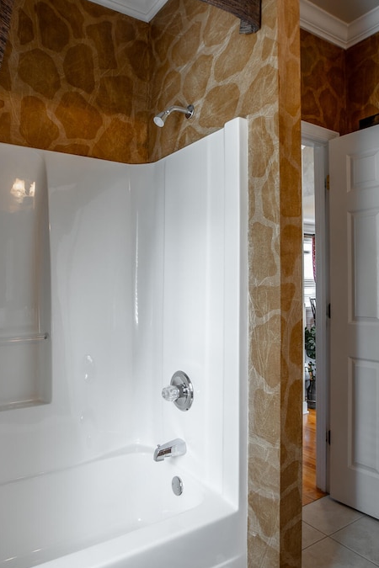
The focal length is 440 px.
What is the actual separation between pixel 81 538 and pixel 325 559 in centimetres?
108

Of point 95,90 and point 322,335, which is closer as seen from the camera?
point 95,90

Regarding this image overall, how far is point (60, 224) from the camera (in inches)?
77.6

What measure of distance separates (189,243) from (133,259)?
16.5 inches

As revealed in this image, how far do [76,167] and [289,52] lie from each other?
3.38 ft

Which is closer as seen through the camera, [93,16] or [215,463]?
[215,463]

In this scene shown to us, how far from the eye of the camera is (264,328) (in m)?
1.53

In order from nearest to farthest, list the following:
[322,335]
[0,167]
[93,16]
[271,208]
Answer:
[271,208]
[0,167]
[93,16]
[322,335]

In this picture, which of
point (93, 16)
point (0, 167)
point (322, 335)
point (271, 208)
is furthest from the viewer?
point (322, 335)

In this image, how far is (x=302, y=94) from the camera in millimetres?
2345

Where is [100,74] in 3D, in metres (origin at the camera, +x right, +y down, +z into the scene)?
(-0.45, -1.07, 2.19)

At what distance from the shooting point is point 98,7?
2178 millimetres

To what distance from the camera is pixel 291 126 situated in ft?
5.10

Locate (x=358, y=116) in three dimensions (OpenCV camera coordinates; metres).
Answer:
(0.95, -0.95, 2.53)

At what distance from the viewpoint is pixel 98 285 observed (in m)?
2.08

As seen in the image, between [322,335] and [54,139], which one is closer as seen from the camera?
[54,139]

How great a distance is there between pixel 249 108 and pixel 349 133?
1.18m

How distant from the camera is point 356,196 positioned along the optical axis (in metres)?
2.40

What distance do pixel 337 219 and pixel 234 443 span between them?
145 cm

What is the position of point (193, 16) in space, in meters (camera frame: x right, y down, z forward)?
(0.02, -1.23, 2.01)

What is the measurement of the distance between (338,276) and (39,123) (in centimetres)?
176

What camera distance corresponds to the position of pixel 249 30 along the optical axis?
1603mm

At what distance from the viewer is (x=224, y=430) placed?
1.64m
